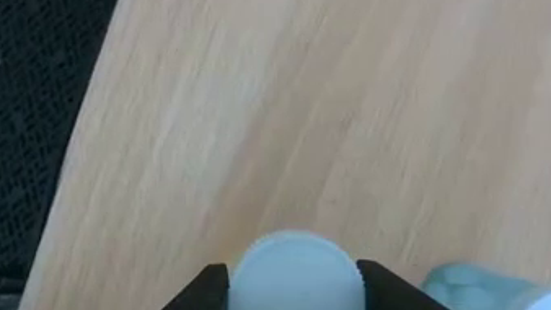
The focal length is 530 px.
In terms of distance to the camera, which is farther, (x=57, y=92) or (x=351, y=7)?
(x=57, y=92)

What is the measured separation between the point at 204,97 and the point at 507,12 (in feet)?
0.330

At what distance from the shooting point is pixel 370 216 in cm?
17.0

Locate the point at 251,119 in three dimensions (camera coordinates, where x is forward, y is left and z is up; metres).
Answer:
(0.169, 0.008, 0.011)

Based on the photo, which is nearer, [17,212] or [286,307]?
[286,307]

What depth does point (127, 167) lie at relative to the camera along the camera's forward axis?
6.49 inches

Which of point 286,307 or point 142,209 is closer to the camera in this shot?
point 286,307

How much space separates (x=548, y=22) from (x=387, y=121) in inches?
2.40

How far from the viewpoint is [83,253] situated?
0.161m

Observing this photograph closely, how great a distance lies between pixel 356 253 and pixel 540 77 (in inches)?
3.21

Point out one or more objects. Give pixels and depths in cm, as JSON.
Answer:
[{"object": "pale-blue bottle", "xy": [292, 305], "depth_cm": 9.2}]

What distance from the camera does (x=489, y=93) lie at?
175mm

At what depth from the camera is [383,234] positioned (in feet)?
0.556

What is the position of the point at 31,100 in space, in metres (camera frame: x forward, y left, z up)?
(0.572, 0.271, 0.061)

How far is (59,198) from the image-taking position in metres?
0.162

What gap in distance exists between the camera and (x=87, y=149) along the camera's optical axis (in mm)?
164

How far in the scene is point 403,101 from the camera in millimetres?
173
